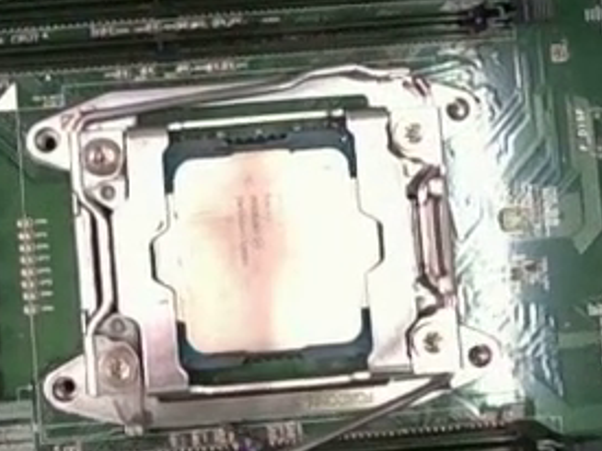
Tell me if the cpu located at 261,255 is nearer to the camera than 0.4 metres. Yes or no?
yes
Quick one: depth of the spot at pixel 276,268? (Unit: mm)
approx. 194 millimetres
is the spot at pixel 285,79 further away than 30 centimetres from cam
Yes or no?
no
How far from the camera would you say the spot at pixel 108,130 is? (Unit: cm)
approx. 19.1 centimetres
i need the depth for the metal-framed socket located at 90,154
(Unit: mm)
approx. 188 millimetres
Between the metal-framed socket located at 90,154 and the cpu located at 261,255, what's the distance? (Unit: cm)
approx. 4.4 centimetres
